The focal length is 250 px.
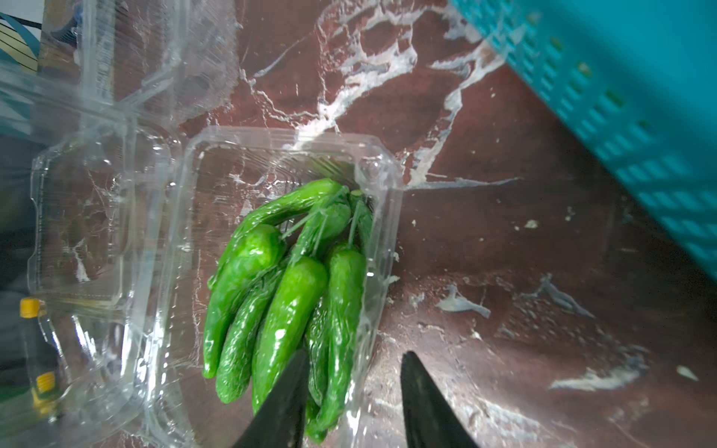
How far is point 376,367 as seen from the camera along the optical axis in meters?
0.151

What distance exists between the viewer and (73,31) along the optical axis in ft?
1.100

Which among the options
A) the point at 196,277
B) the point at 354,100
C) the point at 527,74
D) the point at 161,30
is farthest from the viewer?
the point at 161,30

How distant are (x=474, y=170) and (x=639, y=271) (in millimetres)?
78

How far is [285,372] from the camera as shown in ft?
0.265

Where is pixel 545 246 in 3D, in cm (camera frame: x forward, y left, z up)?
(12.1, -9.3, -1.1)

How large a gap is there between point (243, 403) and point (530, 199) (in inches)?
9.19

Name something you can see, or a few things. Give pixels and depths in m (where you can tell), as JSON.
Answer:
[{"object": "clear plastic clamshell container", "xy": [384, 217]}, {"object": "red marble tabletop", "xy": [504, 272], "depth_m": 0.127}]

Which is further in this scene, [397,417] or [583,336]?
[397,417]

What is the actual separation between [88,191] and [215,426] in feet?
1.024

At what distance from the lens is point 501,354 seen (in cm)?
12.6

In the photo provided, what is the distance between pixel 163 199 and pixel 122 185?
8.2 centimetres

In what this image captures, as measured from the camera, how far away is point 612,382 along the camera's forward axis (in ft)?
0.356

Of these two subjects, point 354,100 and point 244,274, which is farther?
point 354,100

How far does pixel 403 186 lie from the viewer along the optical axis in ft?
0.493

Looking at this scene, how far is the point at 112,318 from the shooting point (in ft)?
0.911

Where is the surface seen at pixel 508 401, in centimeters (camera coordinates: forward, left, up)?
(12.4, -7.7, -8.3)

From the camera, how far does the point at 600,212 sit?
113 mm
